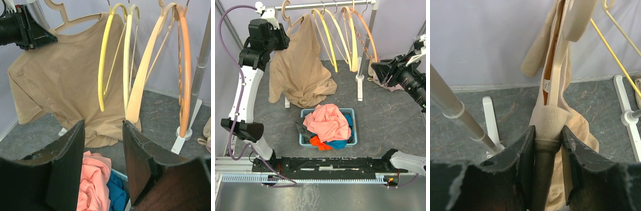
Seen from the camera, which is farther off, pixel [611, 65] or pixel [527, 46]?
pixel [611, 65]
The t-shirt at [548, 115] is less than 5 centimetres from camera, true? True or false?
false
Estimate the distance between the camera and pixel [575, 159]. [cm] A rough figure will do. Leave out the unit.
7
